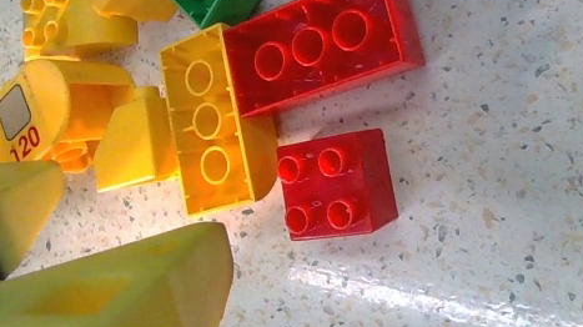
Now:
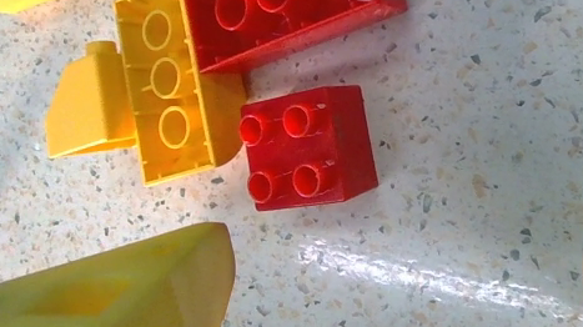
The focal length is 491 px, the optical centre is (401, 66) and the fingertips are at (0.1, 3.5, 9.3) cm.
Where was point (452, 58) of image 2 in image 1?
[464, 106]
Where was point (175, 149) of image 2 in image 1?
[216, 184]
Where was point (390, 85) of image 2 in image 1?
[409, 129]
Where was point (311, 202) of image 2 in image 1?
[342, 233]
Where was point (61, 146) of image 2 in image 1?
[110, 181]
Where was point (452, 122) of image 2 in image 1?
[464, 162]
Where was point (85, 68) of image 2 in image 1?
[134, 110]
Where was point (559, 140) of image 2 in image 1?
[558, 179]
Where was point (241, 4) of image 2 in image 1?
[279, 57]
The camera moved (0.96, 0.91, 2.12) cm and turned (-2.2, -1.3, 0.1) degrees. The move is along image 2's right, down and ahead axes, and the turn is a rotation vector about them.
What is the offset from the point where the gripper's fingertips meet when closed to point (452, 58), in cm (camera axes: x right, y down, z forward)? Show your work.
Same point in image 1: (464, 106)
Lens distortion: small
Corrected for the turn = (464, 106) rotated by (2.2, 1.3, -0.1) degrees = (475, 87)
Parallax in y = 87 - 58 = 29 px
Pixels from centre = 87 - 66 = 21 px
Depth = (focal length * move down - pixels from centre * move ahead) / parallax = (491 * 0.91 - 21 * 2.12) / 29 = (446.81 - 44.52) / 29 = 402.29 / 29 = 13.9 cm
Right of the camera = (x - centre x) * depth / focal length = (452 - 401) * 13.9 / 491 = 1.4 cm
Down from the camera = (y - centre y) * depth / focal length = (58 - 66) * 13.9 / 491 = -0.2 cm
Offset = (right, down, depth) - fingertips = (1.4, -0.2, 13.9) - (0.1, 3.5, 9.3) = (1.3, -3.7, 4.6) cm
Is that point where the fingertips would close? no
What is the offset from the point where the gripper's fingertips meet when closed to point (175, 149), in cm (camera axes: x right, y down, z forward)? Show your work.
Same point in image 1: (216, 184)
Lens distortion: small
Corrected for the turn = (216, 184) rotated by (2.2, 1.3, -0.1) degrees = (230, 164)
Parallax in x = 230 - 175 = 55 px
Pixels from centre = 230 - 401 = -171 px
Depth = (focal length * move right - pixels from centre * move ahead) / parallax = (491 * 0.96 - (-171) * 2.12) / 55 = (471.36 - (-362.52)) / 55 = 833.88 / 55 = 15.2 cm
Right of the camera = (x - centre x) * depth / focal length = (175 - 401) * 15.2 / 491 = -7.0 cm
Down from the camera = (y - centre y) * depth / focal length = (149 - 66) * 15.2 / 491 = 2.6 cm
Offset = (right, down, depth) - fingertips = (-7.0, 2.6, 15.2) - (0.1, 3.5, 9.3) = (-7.1, -0.9, 5.9) cm
Is that point where the fingertips would close? no
